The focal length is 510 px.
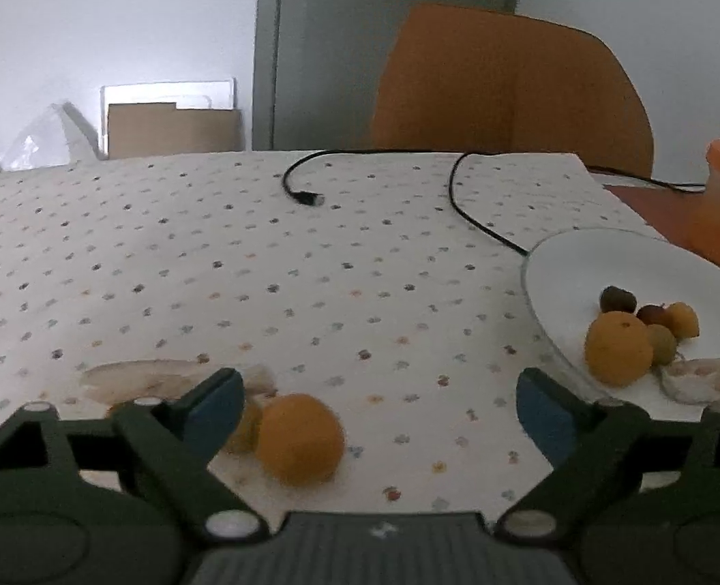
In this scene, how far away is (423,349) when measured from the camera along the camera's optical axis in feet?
0.93

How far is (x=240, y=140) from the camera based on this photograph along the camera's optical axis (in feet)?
5.29

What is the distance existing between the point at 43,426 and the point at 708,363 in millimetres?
317

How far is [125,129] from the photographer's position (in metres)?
1.47

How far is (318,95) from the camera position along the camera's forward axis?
1597 mm

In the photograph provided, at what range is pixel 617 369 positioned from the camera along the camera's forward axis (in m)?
0.25

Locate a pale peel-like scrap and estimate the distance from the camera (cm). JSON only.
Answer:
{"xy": [148, 379], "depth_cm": 20.4}

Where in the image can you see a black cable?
[451,196]

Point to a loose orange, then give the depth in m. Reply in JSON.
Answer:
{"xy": [300, 438], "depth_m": 0.198}

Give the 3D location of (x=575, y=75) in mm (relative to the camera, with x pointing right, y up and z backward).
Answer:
(346, 346, -709)

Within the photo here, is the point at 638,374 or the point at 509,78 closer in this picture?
the point at 638,374

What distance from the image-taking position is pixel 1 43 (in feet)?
4.04

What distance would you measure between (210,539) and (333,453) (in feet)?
0.49

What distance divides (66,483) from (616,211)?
1.698ft

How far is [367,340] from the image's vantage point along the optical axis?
287 mm

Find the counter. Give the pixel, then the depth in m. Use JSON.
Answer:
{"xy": [116, 277], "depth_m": 0.313}

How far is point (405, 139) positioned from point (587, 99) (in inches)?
13.04

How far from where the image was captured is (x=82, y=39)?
1.32 m

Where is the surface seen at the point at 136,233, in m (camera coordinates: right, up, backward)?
(-0.170, 0.042, -0.357)

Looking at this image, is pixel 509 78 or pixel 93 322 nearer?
pixel 93 322

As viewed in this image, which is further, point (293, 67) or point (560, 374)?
point (293, 67)
